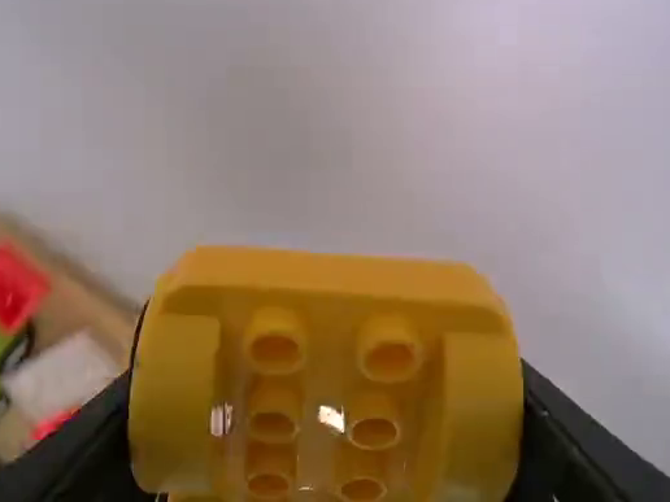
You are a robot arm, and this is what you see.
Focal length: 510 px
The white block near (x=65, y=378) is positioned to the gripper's left.
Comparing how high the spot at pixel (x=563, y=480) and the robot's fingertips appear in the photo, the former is lower.
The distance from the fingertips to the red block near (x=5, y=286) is 21.0 centimetres.
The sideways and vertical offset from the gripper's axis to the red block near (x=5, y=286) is 15.1 centimetres left and 7.2 centimetres down.
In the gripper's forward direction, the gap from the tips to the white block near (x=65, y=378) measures 12.8 centimetres.
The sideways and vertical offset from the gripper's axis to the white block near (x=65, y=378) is 13.7 centimetres left and 13.3 centimetres down.
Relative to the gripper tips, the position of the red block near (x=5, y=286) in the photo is higher.
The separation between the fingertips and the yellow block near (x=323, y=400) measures 2.1 centimetres.
